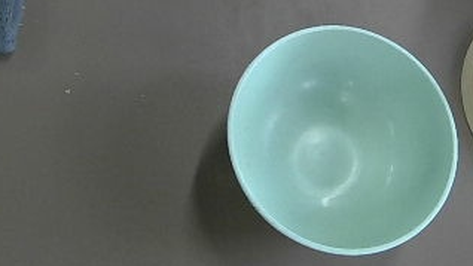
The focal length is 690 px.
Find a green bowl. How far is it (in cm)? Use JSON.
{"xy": [342, 130], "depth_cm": 43.7}
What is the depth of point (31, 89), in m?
0.427
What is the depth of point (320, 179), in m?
0.427
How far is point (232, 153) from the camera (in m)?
0.373
